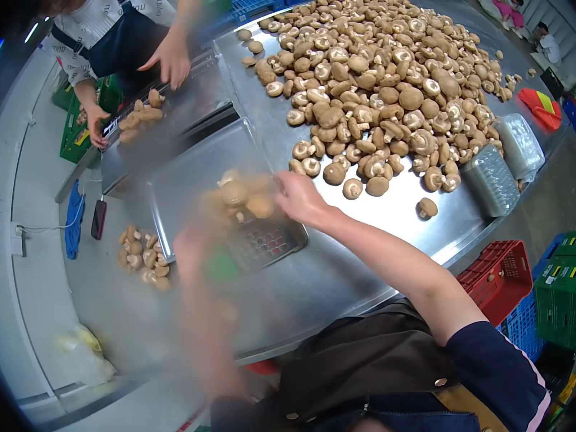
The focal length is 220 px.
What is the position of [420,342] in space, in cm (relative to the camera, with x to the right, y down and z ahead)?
(18.4, 18.2, 23.4)

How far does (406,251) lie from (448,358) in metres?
0.178

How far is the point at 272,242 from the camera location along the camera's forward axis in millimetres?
513

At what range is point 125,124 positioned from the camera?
0.451 m

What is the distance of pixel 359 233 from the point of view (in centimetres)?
33.4

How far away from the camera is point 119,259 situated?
583mm

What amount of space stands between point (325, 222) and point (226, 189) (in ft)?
0.617

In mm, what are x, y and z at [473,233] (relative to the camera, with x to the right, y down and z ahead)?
(535, 55, 475)

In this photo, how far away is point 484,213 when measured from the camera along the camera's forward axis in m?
0.451

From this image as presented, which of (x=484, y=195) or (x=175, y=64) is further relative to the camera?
(x=484, y=195)

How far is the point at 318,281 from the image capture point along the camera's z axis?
0.524 meters

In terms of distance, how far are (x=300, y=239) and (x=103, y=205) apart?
0.807m

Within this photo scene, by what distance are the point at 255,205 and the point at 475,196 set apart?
59.4cm

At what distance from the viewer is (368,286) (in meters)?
0.512

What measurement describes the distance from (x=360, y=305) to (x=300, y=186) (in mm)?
348

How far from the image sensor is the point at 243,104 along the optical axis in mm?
627

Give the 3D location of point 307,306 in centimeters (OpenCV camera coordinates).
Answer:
(4.7, 23.1, 53.1)

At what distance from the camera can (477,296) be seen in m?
1.084

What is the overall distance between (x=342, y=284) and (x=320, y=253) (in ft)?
0.310
